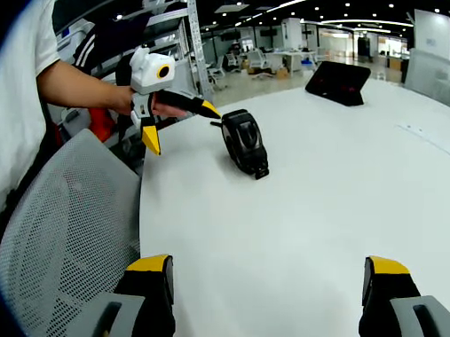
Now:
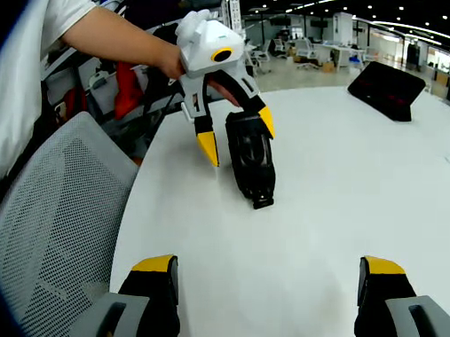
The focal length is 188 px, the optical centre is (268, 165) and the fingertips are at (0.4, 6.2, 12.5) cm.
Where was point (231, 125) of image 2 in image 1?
[228, 121]
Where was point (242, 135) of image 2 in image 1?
[240, 124]
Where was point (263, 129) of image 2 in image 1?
[253, 120]
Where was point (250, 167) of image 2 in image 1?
[248, 149]
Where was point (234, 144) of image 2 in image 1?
[234, 133]
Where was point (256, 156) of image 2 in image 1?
[252, 139]
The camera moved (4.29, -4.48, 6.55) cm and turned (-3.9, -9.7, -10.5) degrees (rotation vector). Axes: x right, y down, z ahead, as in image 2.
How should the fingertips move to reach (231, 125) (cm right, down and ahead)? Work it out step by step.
Same point in image 1: (228, 121)
Lens distortion: small
With the camera's turn undone = (228, 121) rotated by (3.9, 9.7, 10.5) degrees = (270, 105)
Shift in x = 270 − 231 = 39 px
Pixels from centre = 270 − 268 = 2 px
Depth = (focal length × move right − pixels from centre × move ahead) / shift = (188 × 4.29 − 2 × 6.55) / 39 = (806.52 − 13.1) / 39 = 793.42 / 39 = 20.3 cm
Right of the camera ≈ -4.2 cm
Down from the camera ≈ -4.4 cm
Offset = (right, down, depth) − fingertips = (-4.2, -4.4, 20.3) − (0.4, 6.2, 12.5) = (-4.6, -10.6, 7.8) cm
Between the fingers? no
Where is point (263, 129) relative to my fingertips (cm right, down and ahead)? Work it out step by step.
Same point in image 1: (253, 120)
Lens distortion: small
With the camera's turn undone = (253, 120) rotated by (3.9, 9.7, 10.5) degrees = (295, 107)
Shift in x = 295 − 263 = 32 px
Pixels from centre = 295 − 268 = 27 px
Depth = (focal length × move right − pixels from centre × move ahead) / shift = (188 × 4.29 − 27 × 6.55) / 32 = (806.52 − 176.85) / 32 = 629.67 / 32 = 19.7 cm
Right of the camera = (x − centre x) × depth / focal length = (263 − 268) × 19.7 / 188 = -0.5 cm
Down from the camera = (y − centre y) × depth / focal length = (129 − 165) × 19.7 / 188 = -3.8 cm
Offset = (right, down, depth) − fingertips = (-0.5, -3.8, 19.7) − (0.4, 6.2, 12.5) = (-0.9, -10.0, 7.2) cm
Between the fingers? no
